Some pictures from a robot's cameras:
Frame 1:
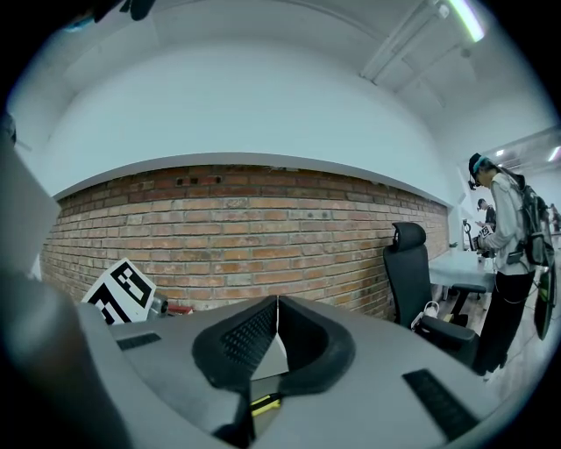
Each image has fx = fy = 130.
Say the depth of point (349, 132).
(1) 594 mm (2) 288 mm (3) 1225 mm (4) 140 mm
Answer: (1) 594 mm
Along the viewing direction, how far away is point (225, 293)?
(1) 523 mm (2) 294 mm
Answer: (1) 523 mm
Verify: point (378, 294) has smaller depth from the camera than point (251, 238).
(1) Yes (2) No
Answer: (2) No
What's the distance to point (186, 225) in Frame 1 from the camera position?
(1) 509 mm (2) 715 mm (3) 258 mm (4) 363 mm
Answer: (1) 509 mm
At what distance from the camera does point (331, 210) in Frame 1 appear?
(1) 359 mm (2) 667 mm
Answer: (2) 667 mm
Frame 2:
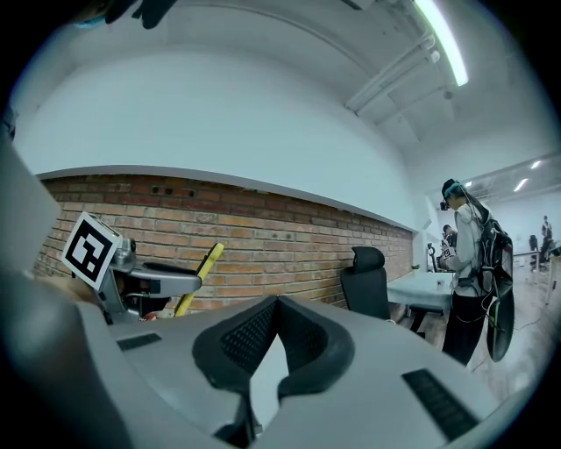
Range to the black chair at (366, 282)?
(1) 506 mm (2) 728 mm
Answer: (2) 728 mm
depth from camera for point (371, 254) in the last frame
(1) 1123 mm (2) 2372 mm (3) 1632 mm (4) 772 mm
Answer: (4) 772 mm
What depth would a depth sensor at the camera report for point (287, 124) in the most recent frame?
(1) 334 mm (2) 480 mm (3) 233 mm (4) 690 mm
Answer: (4) 690 mm
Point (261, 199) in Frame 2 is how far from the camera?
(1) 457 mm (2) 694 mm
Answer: (2) 694 mm
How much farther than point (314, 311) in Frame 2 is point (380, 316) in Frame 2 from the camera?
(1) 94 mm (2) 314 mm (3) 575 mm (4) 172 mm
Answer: (3) 575 mm
